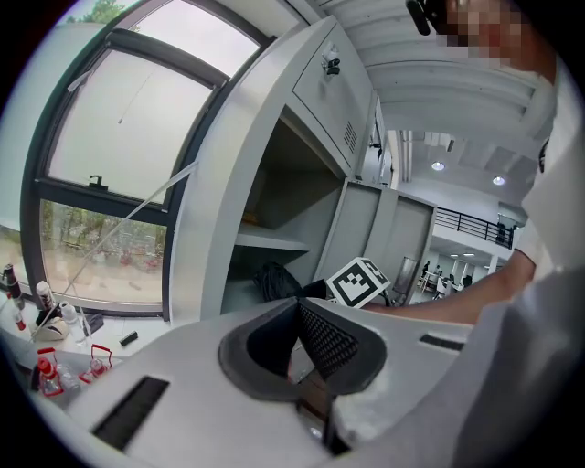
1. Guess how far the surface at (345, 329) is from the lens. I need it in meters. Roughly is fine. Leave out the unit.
0.06
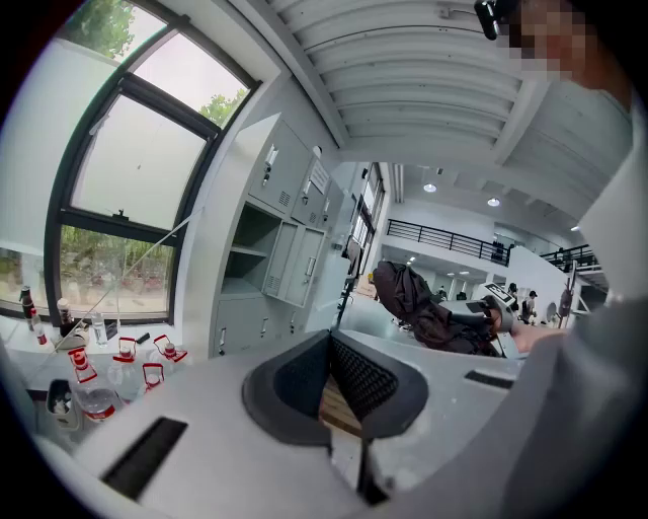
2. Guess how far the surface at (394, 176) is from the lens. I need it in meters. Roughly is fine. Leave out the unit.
4.98
